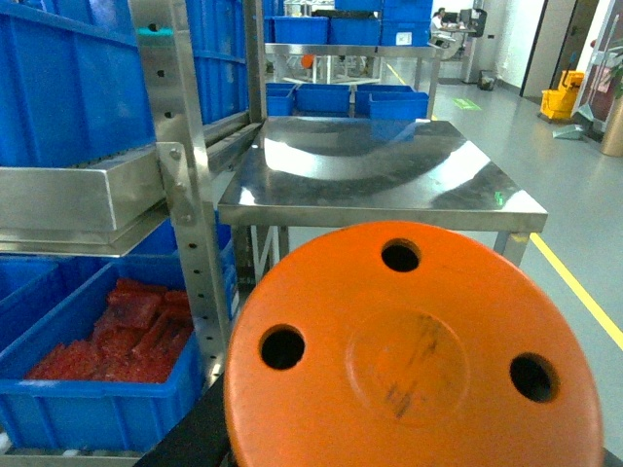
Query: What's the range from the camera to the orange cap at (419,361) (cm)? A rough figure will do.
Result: approximately 7 centimeters
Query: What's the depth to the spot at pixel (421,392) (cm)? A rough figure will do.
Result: approximately 7 centimeters
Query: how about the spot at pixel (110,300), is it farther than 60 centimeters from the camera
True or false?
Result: true
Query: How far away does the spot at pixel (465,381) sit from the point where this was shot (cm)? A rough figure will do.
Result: approximately 7 centimeters
